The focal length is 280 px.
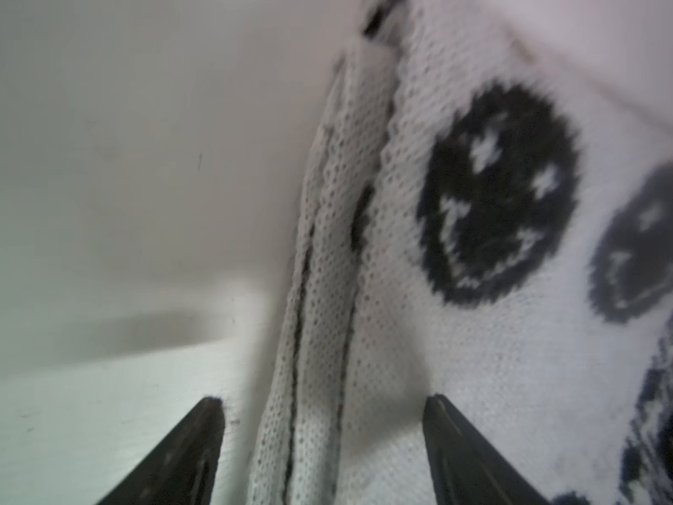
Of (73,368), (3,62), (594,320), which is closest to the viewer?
(3,62)

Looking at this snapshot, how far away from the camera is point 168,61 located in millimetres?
90

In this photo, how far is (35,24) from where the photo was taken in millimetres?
77

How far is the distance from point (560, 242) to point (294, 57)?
11.5 centimetres

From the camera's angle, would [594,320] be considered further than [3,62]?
Yes

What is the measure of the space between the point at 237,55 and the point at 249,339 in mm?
101

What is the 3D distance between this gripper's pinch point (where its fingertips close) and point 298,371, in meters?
0.015

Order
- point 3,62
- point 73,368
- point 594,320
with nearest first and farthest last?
point 3,62 → point 73,368 → point 594,320

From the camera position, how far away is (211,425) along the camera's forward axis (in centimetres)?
8.4

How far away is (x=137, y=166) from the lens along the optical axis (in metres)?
0.093

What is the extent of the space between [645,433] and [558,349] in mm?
103

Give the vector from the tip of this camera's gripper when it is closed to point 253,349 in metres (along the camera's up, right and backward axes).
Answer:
(0.011, -0.032, -0.023)

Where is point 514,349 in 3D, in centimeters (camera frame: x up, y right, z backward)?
(-3.4, 6.8, -11.1)

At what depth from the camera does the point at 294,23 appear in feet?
0.331

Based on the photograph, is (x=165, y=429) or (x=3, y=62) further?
(x=165, y=429)

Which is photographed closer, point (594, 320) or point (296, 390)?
point (296, 390)

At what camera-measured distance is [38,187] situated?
8.5cm

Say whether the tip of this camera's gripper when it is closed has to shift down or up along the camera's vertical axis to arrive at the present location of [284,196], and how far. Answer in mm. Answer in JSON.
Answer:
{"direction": "up", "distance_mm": 70}

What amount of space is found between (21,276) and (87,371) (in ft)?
0.121

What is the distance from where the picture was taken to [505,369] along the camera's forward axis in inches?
4.42

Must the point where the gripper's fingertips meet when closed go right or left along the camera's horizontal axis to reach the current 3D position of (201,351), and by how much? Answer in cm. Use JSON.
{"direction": "left", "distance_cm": 5.1}

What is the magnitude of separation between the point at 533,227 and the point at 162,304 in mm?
134

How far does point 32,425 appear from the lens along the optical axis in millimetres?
96

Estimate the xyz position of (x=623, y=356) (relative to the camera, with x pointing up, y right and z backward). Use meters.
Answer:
(-0.045, 0.133, -0.136)

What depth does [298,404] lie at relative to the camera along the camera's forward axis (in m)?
0.102

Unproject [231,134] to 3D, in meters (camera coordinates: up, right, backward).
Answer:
(0.040, -0.038, -0.101)
